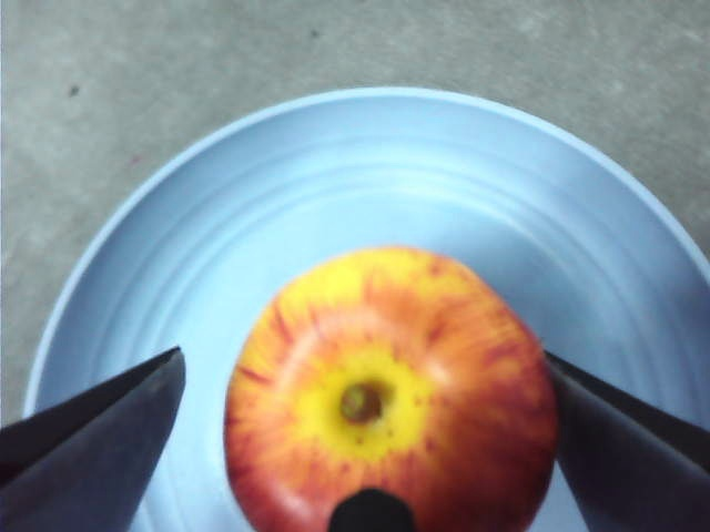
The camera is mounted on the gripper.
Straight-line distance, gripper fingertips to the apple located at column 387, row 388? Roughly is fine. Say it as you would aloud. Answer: Four centimetres.
